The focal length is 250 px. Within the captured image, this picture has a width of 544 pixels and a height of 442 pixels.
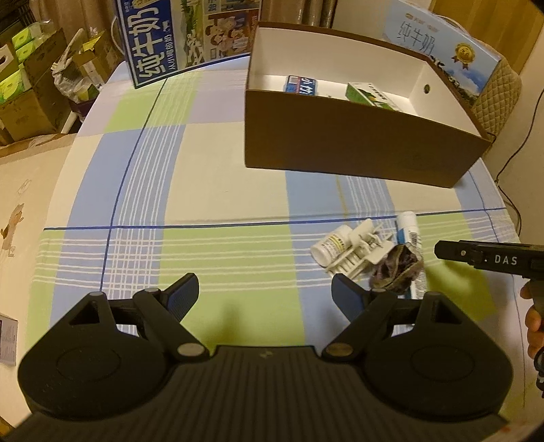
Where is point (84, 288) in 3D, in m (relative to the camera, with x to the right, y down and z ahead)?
(-0.209, 0.084, 0.230)

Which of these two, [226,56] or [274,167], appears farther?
[226,56]

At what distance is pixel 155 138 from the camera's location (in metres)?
0.343

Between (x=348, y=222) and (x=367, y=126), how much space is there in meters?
0.117

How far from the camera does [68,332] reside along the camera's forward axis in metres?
0.054

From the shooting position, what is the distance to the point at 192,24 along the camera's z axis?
0.355 m

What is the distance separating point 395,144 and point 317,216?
0.436 ft

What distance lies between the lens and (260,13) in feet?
1.308

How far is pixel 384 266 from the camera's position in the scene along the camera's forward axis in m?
0.231

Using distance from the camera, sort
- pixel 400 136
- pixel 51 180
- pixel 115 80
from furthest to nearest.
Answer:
pixel 51 180, pixel 115 80, pixel 400 136

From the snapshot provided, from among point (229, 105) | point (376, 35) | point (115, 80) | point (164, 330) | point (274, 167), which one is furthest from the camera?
point (376, 35)

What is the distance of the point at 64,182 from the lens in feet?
0.966

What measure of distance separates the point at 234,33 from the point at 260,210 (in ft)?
1.273

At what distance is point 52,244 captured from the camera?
0.815 feet

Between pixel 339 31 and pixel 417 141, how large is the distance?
0.839 ft

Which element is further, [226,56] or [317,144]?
[226,56]

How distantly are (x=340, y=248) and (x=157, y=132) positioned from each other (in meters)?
0.308

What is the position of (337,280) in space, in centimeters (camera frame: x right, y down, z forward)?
(3.9, 3.6, 13.1)

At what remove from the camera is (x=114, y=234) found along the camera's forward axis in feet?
0.874

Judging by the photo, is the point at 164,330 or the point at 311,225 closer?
the point at 164,330

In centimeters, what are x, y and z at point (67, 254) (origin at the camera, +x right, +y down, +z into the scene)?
(-25.1, 4.9, 24.6)

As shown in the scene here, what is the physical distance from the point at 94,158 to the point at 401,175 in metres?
0.459

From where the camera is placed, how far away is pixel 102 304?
2.99 inches
